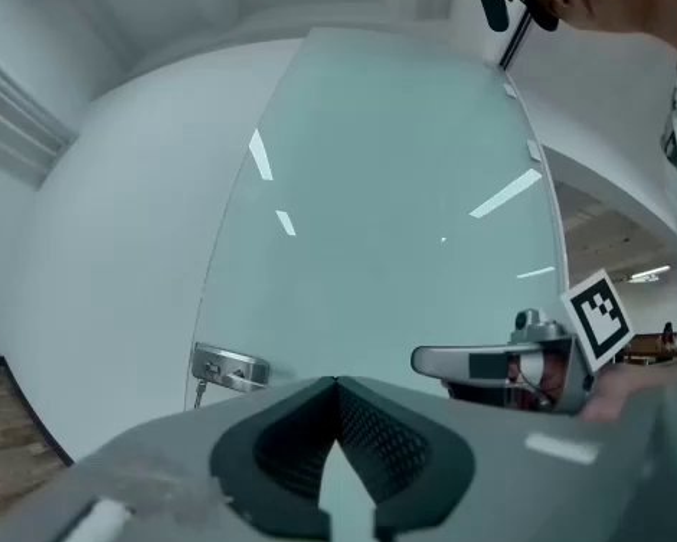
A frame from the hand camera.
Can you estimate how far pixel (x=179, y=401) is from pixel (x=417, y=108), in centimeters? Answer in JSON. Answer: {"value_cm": 102.9}
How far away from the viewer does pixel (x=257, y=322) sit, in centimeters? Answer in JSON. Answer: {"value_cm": 42.5}
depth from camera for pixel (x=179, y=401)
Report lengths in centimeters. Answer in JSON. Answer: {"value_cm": 37.4}
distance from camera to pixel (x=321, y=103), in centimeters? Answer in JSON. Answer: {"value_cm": 54.0}
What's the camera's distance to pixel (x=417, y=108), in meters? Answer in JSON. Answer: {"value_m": 0.576}
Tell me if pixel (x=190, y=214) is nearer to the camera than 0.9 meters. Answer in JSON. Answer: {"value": true}
